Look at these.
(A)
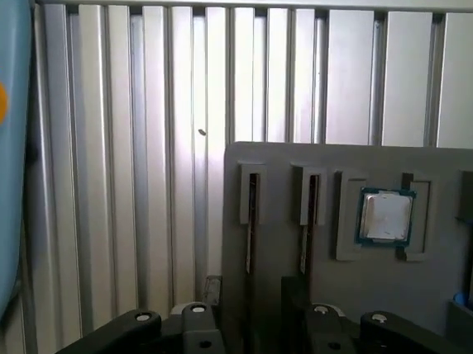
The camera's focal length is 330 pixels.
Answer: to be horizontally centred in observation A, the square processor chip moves left.
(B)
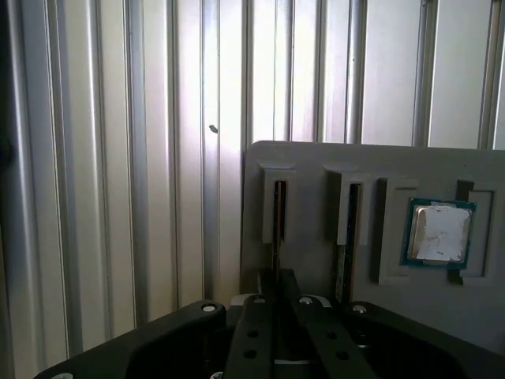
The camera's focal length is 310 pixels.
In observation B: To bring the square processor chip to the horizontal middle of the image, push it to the left.
